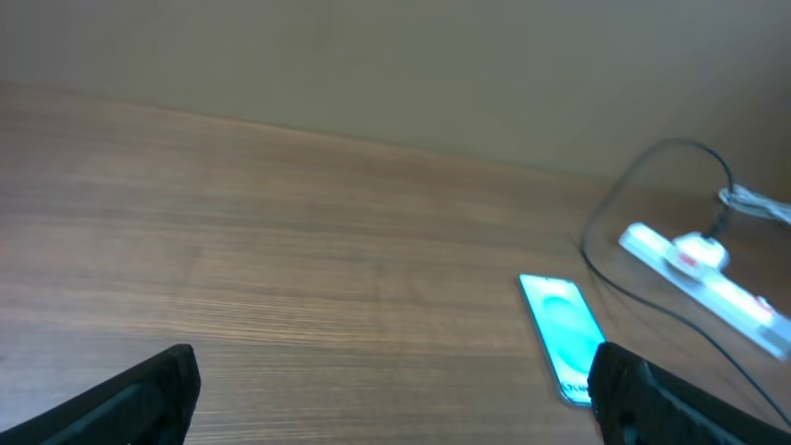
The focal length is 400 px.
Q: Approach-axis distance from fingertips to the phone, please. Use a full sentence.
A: In the pointing direction, the distance still to close between the jaws and the phone is 0.223 m.
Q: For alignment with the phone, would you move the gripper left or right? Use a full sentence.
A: Aligning the TCP with the phone requires a shift to the right.
